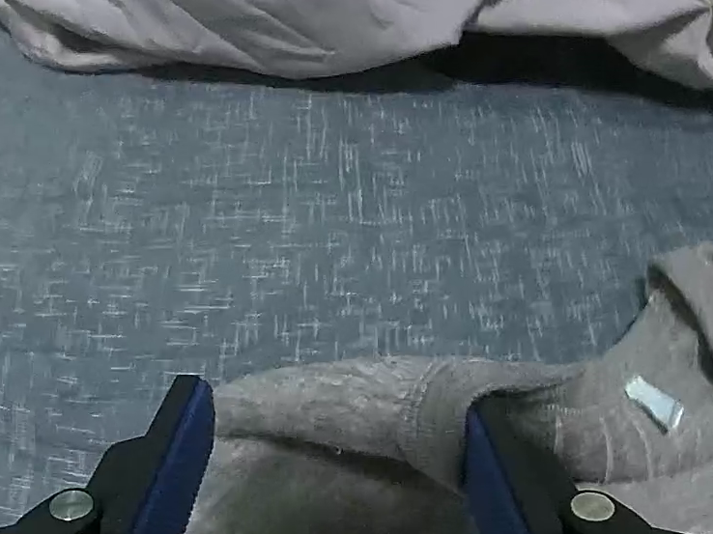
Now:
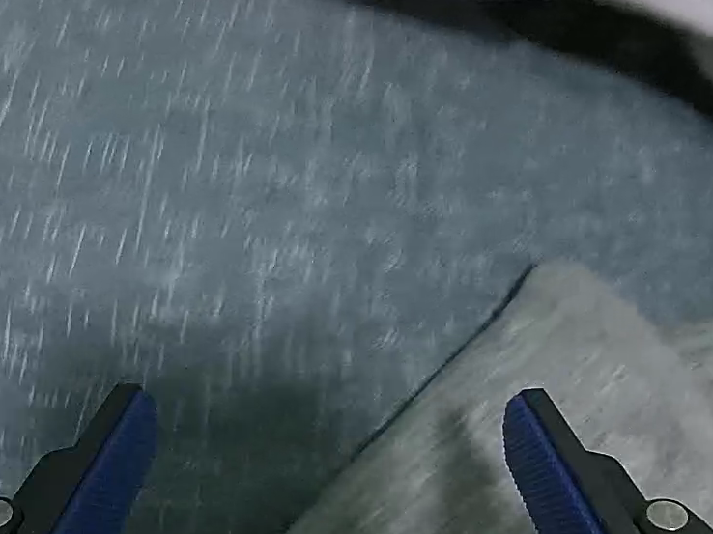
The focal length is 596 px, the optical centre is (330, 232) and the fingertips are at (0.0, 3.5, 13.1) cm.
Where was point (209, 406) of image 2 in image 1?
[223, 361]
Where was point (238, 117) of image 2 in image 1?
[236, 183]
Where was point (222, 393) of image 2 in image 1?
[232, 353]
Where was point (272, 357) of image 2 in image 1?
[266, 327]
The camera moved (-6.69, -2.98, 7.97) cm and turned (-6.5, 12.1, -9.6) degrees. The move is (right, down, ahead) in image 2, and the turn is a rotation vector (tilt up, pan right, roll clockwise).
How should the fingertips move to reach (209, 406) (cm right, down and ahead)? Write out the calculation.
In image 1: (223, 361)
Lens distortion: small
Without the rotation = (223, 361) rotated by (6.5, -12.1, 9.6) degrees = (73, 266)
Shift in y = 266 − 406 = -140 px
Pixels from centre = 266 − 232 = 34 px
Depth = (focal length × move down − pixels from centre × move ahead) / shift = (596 × (-2.98) − 34 × 7.97) / (-140) = (-1776.08 − 270.98) / (-140) = -2047.06 / (-140) = 14.6 cm
Right of the camera ≈ -3.1 cm
Down from the camera ≈ 4.5 cm
Offset = (right, down, depth) − fingertips = (-3.1, 4.5, 14.6) − (0.0, 3.5, 13.1) = (-3.1, 1.0, 1.5) cm
Between the fingers? maybe
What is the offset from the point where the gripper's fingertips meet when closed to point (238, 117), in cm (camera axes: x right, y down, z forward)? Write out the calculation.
In image 1: (236, 183)
Lens distortion: small
Without the rotation = (236, 183) rotated by (6.5, -12.1, 9.6) degrees = (114, 82)
Shift in x = 114 − 238 = -124 px
Pixels from centre = 114 − 330 = -216 px
Depth = (focal length × move right − pixels from centre × move ahead) / shift = (596 × (-6.69) − (-216) × 7.97) / (-124) = (-3987.24 − (-1721.52)) / (-124) = -2265.72 / (-124) = 18.3 cm
Right of the camera = (x − centre x) × depth / focal length = (238 − 330) × 18.3 / 596 = -2.8 cm
Down from the camera = (y − centre y) × depth / focal length = (117 − 232) × 18.3 / 596 = -3.5 cm
Offset = (right, down, depth) − fingertips = (-2.8, -3.5, 18.3) − (0.0, 3.5, 13.1) = (-2.8, -7.0, 5.2) cm
Between the fingers? no
